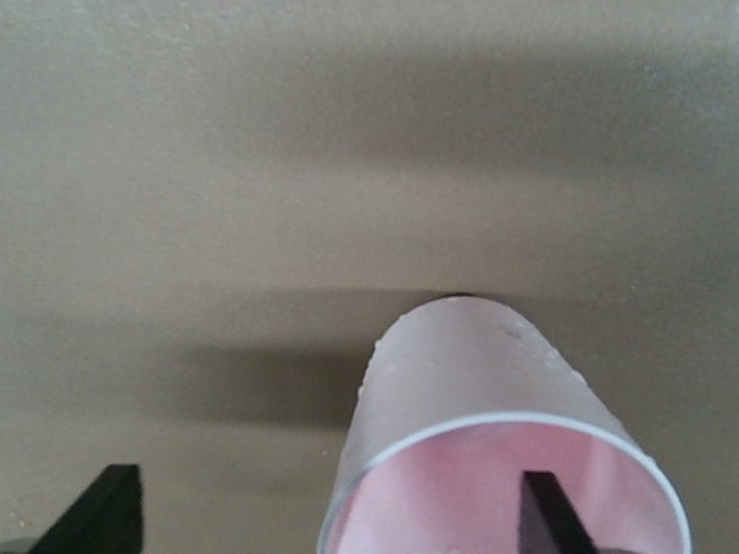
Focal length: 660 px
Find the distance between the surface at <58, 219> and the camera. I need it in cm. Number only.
19.7
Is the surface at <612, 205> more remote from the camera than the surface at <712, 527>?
no
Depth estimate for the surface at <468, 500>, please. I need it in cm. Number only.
19.3
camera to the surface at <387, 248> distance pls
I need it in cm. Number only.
19.9
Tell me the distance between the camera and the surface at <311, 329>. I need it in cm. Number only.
20.9
